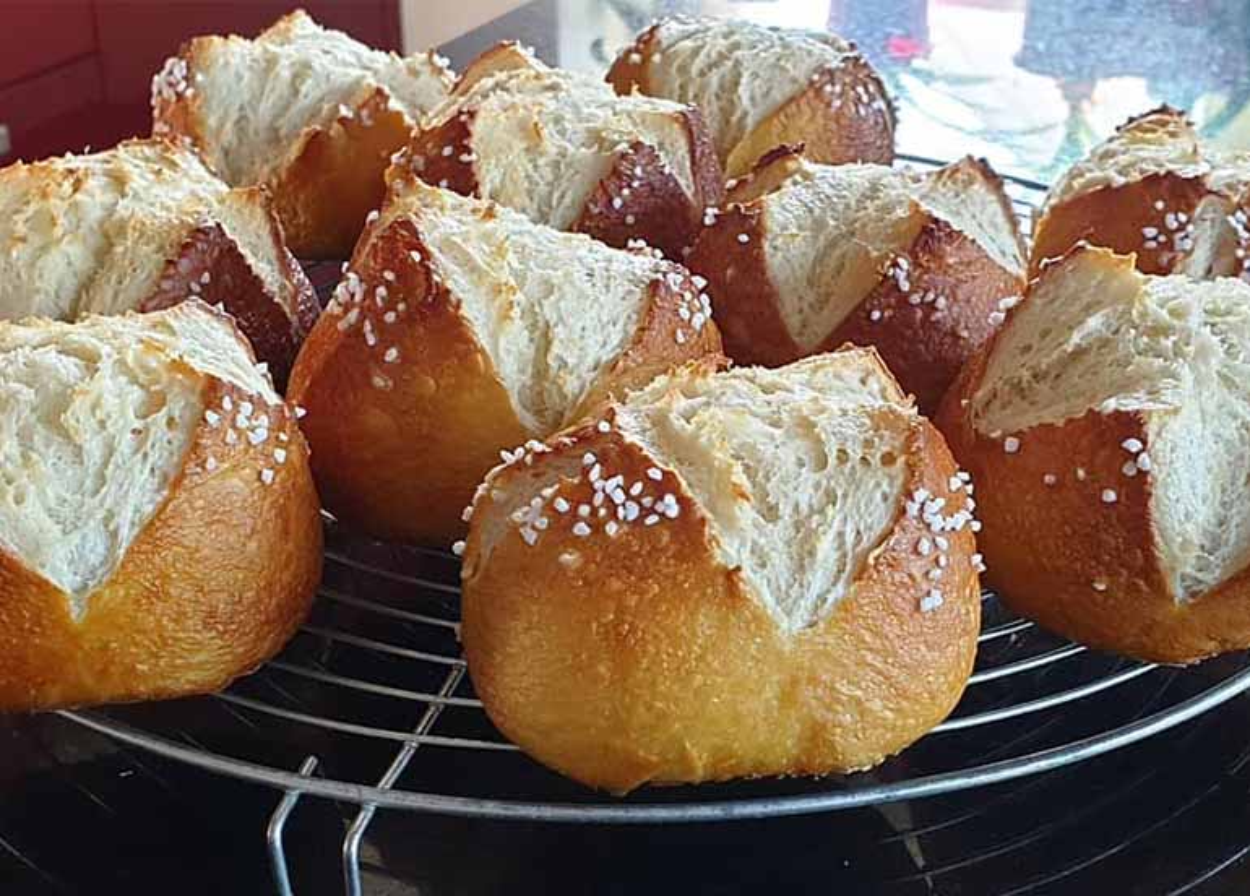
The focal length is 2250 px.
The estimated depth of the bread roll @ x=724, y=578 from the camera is 0.385 meters.
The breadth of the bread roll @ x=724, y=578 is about 0.090 meters.
